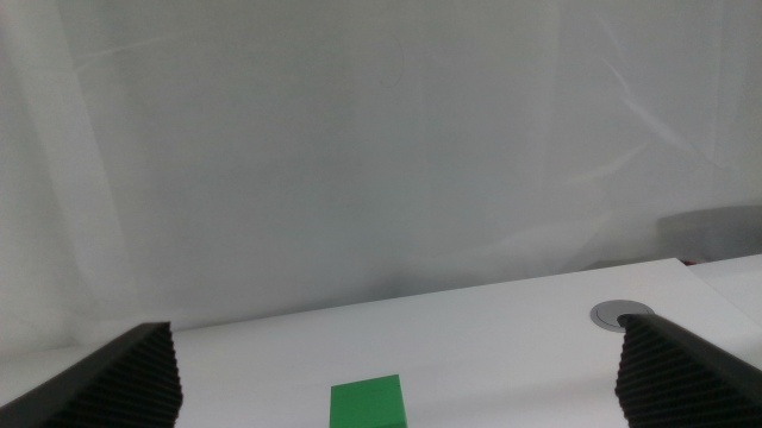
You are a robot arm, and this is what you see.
(1) left/right + up/down from the tool axis to the green cube
1. left 1.6 cm and up 17.7 cm
2. left 1.6 cm and down 17.7 cm
Solution: 2.
(2) How far from the camera would you say the green cube is?
1. 37.4 cm
2. 63.8 cm
Solution: 1.
